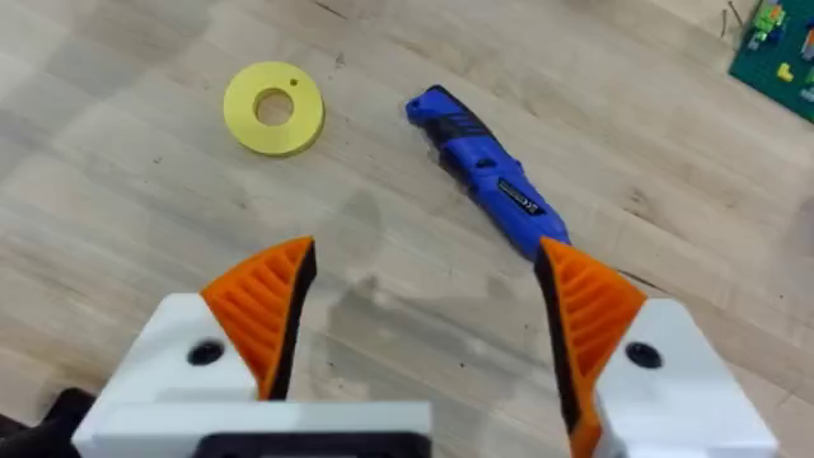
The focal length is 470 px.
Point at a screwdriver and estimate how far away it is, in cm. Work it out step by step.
Pixel: (483, 172)
Edge pixels: (467, 190), (509, 155)
Size in the image = sqrt((509 - 467)^2 + (190 - 155)^2) = 55 px
Real size: about 5.0 cm
Distance = focal length * real size / size in the image = 470 * 5.0 / 55 = 42.7 cm
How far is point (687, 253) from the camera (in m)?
0.480
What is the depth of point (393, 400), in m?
0.425
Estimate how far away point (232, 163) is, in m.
0.435
